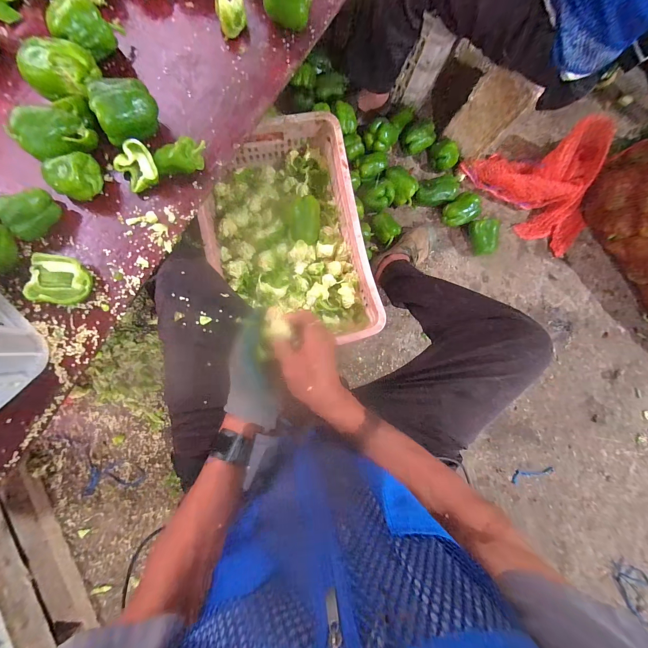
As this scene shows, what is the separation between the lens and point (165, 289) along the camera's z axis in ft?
1.575

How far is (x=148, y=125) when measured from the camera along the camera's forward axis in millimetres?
492

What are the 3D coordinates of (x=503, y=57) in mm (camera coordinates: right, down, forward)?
(430, -636, 675)

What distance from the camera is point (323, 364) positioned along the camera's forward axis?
1.284 ft

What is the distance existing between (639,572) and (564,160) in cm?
134.6

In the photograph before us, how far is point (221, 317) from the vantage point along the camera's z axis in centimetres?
49.6

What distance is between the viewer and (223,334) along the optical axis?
493mm

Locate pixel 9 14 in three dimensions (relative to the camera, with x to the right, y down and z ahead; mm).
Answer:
(-567, -559, 510)

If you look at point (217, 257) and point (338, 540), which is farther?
point (217, 257)

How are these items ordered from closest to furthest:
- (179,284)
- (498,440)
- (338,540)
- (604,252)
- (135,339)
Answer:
(338,540), (179,284), (135,339), (498,440), (604,252)

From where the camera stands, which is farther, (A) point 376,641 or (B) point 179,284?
(B) point 179,284

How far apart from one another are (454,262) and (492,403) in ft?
2.009

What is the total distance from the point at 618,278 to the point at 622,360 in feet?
0.959

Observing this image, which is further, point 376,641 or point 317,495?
point 317,495

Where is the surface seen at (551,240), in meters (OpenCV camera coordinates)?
(0.806, -0.295, 1.000)

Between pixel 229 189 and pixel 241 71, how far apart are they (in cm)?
25.1

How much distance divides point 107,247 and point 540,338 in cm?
75.4

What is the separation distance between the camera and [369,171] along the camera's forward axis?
34.55 inches

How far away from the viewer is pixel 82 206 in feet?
1.666

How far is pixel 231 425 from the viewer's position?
15.30 inches

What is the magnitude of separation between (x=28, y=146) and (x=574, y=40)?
103.4 cm

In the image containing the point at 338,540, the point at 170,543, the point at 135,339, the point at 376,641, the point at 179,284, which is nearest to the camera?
the point at 376,641

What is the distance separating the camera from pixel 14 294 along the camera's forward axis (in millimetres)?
478
